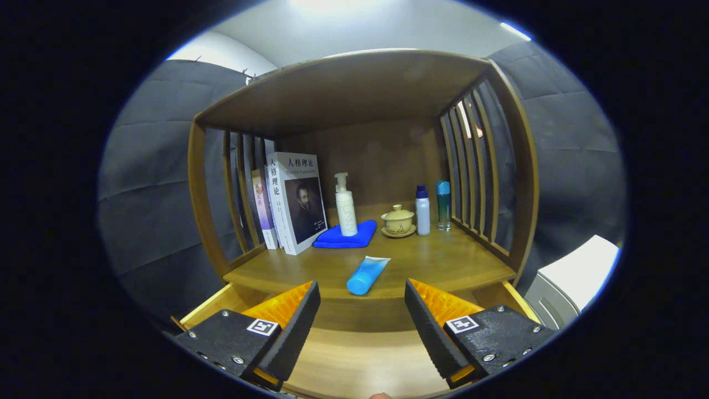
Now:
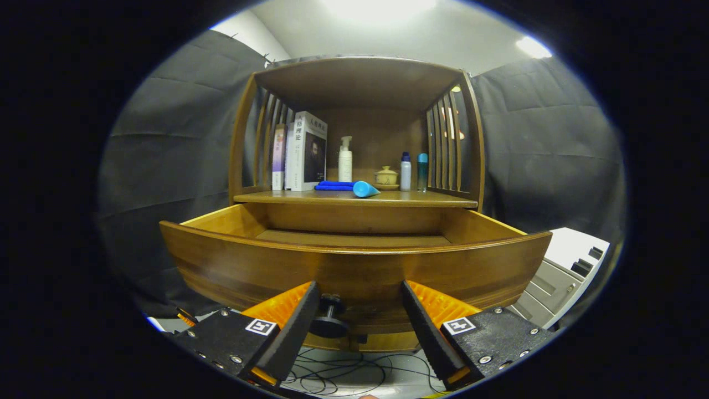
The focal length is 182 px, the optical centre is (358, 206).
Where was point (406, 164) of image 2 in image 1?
[423, 202]
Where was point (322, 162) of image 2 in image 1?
[318, 206]
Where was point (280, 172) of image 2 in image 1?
[270, 230]
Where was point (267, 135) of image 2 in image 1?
[242, 187]
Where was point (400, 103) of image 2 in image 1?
[404, 113]
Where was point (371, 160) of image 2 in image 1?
[379, 192]
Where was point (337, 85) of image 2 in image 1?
[306, 106]
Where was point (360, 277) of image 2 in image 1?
out of view
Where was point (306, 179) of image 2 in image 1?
[299, 240]
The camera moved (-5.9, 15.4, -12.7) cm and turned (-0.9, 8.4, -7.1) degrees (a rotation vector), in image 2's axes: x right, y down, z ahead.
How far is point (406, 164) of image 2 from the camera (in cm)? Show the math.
Same point in image 1: (423, 202)
Lens distortion: too large to triangulate
Depth ~ 56.9 cm
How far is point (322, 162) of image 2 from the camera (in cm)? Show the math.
Same point in image 1: (318, 206)
Lens distortion: too large to triangulate
Depth ~ 61.3 cm
